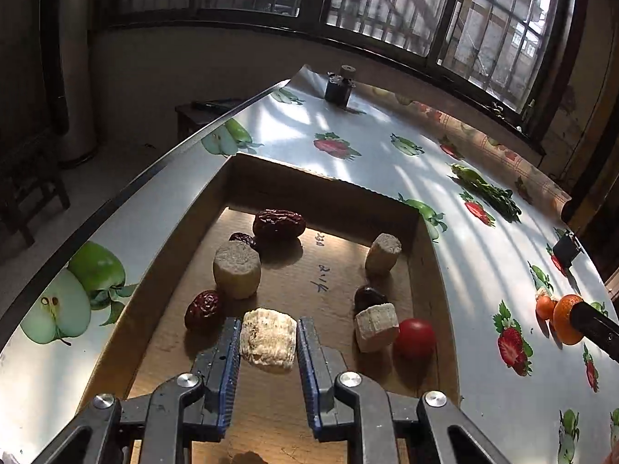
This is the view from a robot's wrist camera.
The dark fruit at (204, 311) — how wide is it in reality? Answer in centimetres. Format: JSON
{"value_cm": 2.3}
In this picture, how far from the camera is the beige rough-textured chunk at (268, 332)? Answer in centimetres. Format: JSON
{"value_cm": 10.8}
